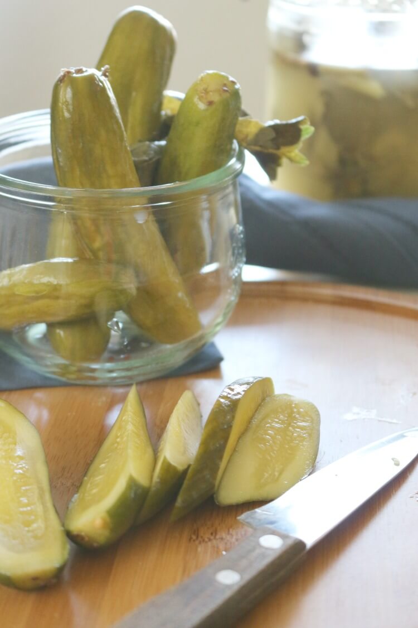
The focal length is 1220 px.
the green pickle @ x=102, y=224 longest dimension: 110 mm
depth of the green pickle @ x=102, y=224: 461 mm
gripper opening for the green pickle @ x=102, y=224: 28 mm
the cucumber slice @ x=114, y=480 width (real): 21 mm
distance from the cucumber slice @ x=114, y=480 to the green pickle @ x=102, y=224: 107 mm
